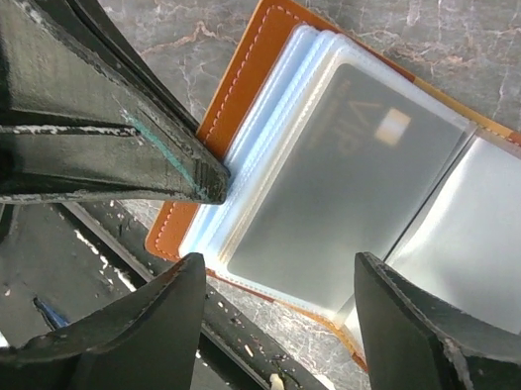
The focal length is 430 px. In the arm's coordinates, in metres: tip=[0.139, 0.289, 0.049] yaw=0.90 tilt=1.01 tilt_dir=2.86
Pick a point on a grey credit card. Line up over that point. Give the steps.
Grey credit card: at (331, 192)
Going straight down, the gripper lands at: (291, 259)
Offset right in the image ≈ 0.017 m
Offset up in the image ≈ 0.024 m
Image right, in the arm's axes = (cos(yaw), sin(yaw)) = (cos(0.90), sin(0.90)) = (0.622, 0.783)
Image up, in the arm's axes = (-sin(yaw), cos(yaw)) = (-0.783, 0.622)
Move = offset right × image right + offset up × image up = 0.017 × (0.622, 0.783) + 0.024 × (-0.783, 0.622) = (-0.008, 0.028) m
Goal = tip + move = (0.139, 0.289) + (-0.008, 0.028) = (0.131, 0.317) m
Length of the move = √((-0.008)² + 0.028²) = 0.029 m
Lined up before the move (within 0.02 m)? 0.029 ≥ 0.02, so no
